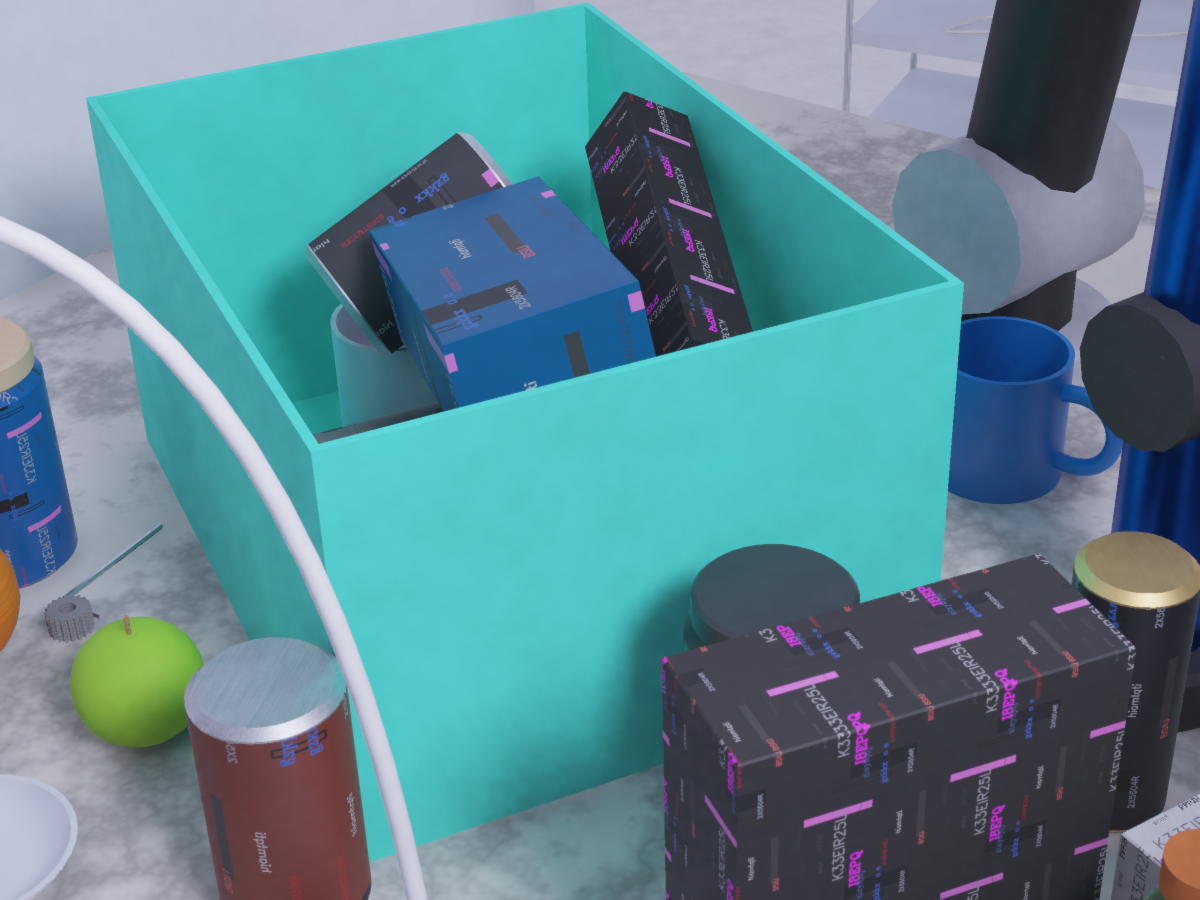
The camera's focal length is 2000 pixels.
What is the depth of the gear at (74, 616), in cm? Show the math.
True span ≈ 2.3 cm
Endpoints: (47, 623), (92, 613)
Span in pixels = √((92 - 47)² + (623 - 613)²) = 46 px
Distance from the camera = focal length · true span / span in pixels = 2000 · 2.3 / 46 = 100.0 cm
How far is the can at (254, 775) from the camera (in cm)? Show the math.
True span ≈ 6.4 cm
Endpoints: (199, 783), (356, 763)
Span in pixels = √((356 - 199)² + (783 - 763)²) = 158 px
Distance from the camera = focal length · true span / span in pixels = 2000 · 6.4 / 158 = 81.0 cm
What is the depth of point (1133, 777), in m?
0.878
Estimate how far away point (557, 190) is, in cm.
123.8
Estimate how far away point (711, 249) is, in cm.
100.7
